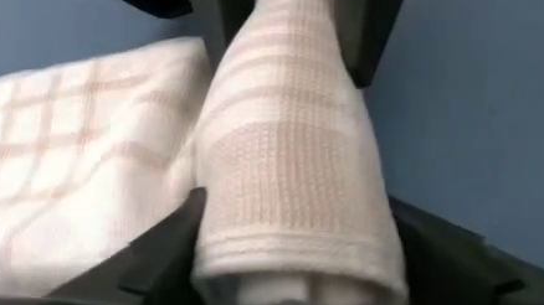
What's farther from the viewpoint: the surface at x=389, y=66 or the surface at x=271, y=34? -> the surface at x=389, y=66
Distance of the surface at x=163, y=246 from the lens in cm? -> approximately 7.2 centimetres
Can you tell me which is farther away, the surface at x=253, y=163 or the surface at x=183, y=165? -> the surface at x=183, y=165
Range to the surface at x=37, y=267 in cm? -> approximately 12.6 centimetres
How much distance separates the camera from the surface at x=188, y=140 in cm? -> approximately 14.8 centimetres
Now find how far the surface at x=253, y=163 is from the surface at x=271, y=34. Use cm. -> approximately 3.9 centimetres
